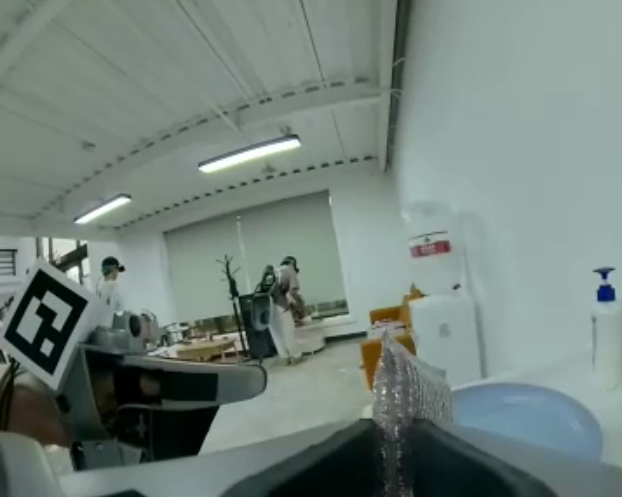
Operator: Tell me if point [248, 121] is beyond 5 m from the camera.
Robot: no
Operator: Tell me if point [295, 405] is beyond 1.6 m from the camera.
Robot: yes
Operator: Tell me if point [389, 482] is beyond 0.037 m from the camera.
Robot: yes
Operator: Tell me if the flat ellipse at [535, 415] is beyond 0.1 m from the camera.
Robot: yes
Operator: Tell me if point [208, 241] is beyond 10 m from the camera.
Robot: no
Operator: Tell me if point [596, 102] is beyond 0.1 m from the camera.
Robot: yes
